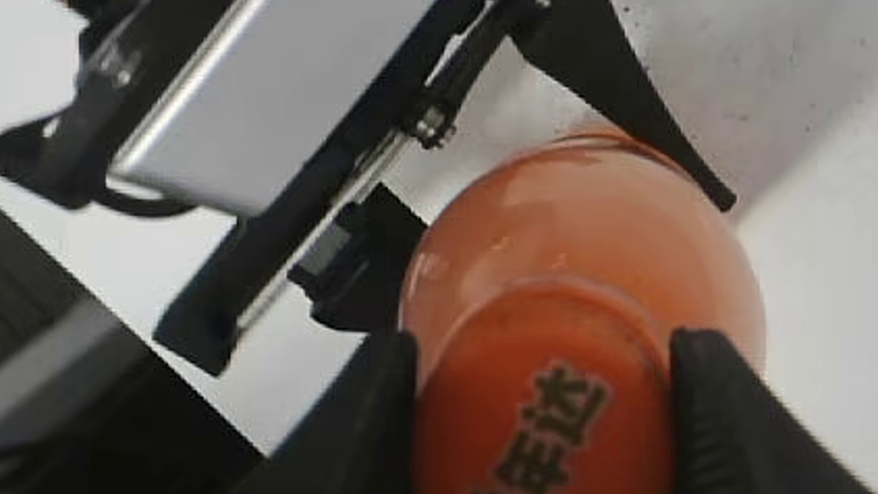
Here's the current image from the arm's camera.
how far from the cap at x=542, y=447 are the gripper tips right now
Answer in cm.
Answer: 1.4 centimeters
